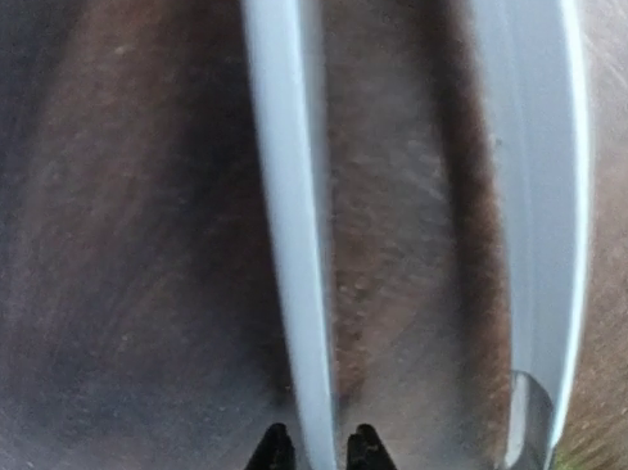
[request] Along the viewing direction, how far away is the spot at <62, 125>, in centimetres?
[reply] Roughly 6.0 cm.
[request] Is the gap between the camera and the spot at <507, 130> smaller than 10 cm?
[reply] Yes.
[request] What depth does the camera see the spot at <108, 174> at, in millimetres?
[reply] Estimated at 65 mm.
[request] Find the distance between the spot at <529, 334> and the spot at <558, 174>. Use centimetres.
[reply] Roughly 4.0 cm.
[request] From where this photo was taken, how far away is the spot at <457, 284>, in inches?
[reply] It's roughly 3.1 in from the lens.
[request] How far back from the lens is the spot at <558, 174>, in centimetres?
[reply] 6.7 cm.
